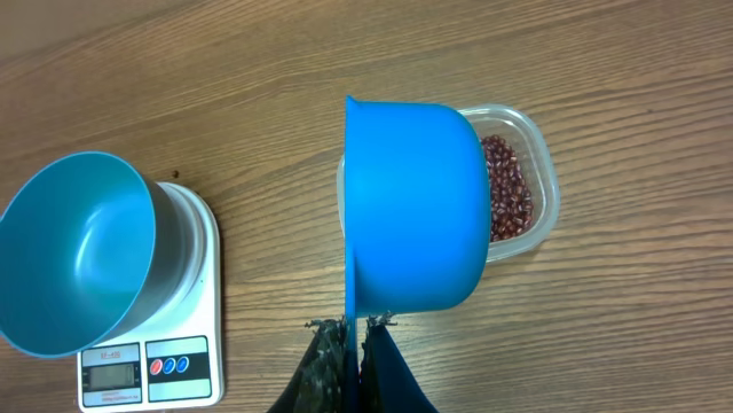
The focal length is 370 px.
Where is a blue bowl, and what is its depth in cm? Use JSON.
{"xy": [93, 246], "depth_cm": 36.7}
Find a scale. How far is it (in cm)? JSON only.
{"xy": [154, 368], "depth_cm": 34.8}
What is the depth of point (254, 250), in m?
0.375
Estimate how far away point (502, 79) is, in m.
0.364
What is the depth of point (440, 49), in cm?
38.7
